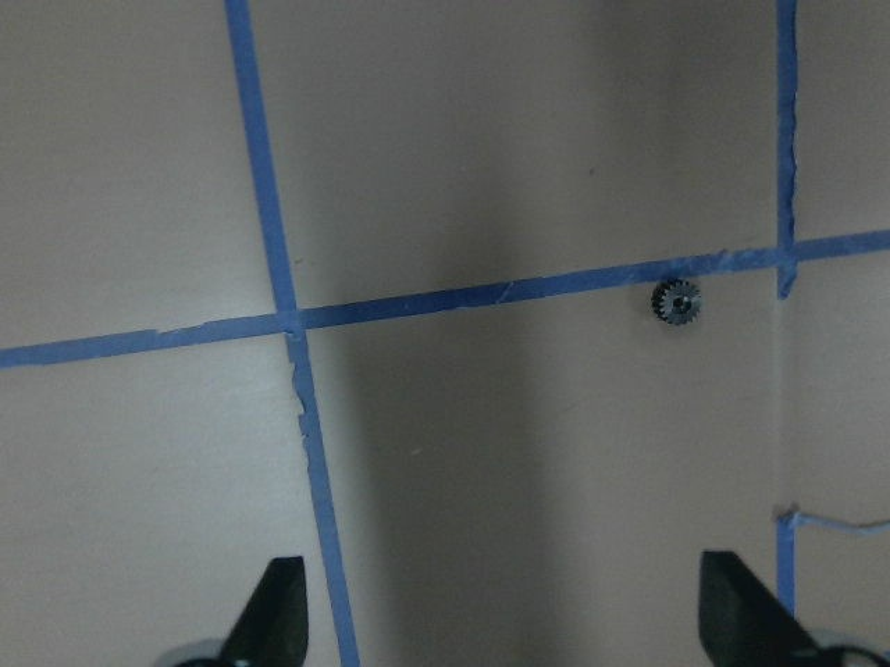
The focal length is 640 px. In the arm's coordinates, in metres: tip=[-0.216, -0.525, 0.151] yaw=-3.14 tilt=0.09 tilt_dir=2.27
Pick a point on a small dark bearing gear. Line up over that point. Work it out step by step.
Small dark bearing gear: pixel (675, 298)
Where the gripper would land: (457, 393)
Error right in the picture ~ 0.104 m
Error up in the picture ~ 0.046 m
Picture right, in the arm's axes = (cos(yaw), sin(yaw)) = (cos(-3.14), sin(-3.14)) = (-1.000, -0.002)
Picture up, in the arm's axes = (-sin(yaw), cos(yaw)) = (0.002, -1.000)
Move = error right * picture right + error up * picture up = 0.104 * (-1.000, -0.002) + 0.046 * (0.002, -1.000) = (-0.104, -0.046) m
New position = tip + move = (-0.216, -0.525) + (-0.104, -0.046) = (-0.320, -0.571) m
Length of the move = sqrt((-0.104)**2 + (-0.046)**2) = 0.114 m
Lined up before moving (within 0.02 m)? 0.114 >= 0.02, so no
